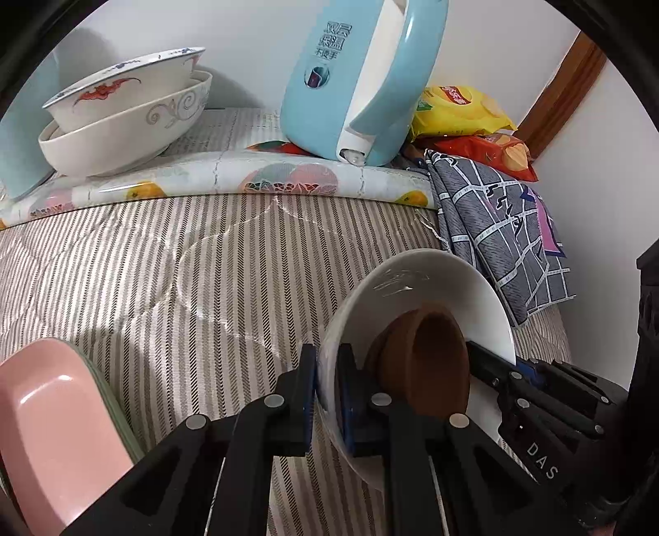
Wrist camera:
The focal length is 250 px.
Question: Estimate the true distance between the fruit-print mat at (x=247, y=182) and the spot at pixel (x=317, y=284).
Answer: Approximately 9.8 centimetres.

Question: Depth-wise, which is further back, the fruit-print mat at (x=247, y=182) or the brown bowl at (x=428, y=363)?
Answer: The fruit-print mat.

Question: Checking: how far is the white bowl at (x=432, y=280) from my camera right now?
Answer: Approximately 13.1 centimetres.

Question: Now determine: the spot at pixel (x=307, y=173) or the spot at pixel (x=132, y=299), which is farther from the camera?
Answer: The spot at pixel (x=307, y=173).

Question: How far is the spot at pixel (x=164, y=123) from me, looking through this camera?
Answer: Approximately 13.6 centimetres.

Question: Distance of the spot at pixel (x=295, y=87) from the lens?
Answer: Approximately 19.0 centimetres.

